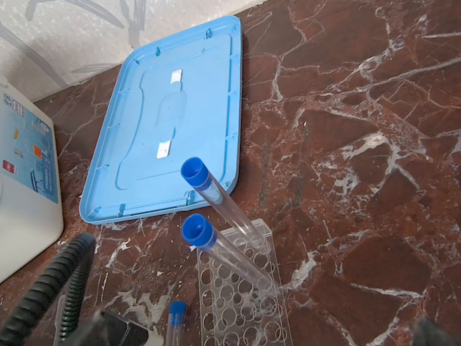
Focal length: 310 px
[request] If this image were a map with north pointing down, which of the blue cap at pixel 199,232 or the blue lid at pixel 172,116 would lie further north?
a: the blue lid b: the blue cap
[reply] b
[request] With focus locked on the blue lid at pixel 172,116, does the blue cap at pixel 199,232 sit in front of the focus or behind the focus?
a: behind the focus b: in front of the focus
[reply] b
